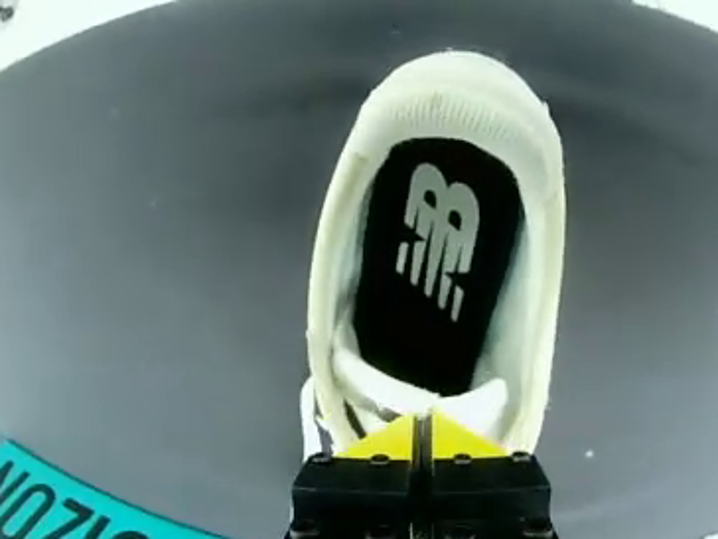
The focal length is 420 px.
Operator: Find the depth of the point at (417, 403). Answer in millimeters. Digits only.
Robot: 117
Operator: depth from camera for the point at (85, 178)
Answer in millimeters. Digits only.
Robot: 231
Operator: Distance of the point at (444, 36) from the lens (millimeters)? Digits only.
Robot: 174
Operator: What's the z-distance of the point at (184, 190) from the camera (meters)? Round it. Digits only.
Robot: 0.22
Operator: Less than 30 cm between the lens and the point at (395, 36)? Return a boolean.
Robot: True
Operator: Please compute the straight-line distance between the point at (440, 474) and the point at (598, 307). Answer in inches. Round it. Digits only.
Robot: 6
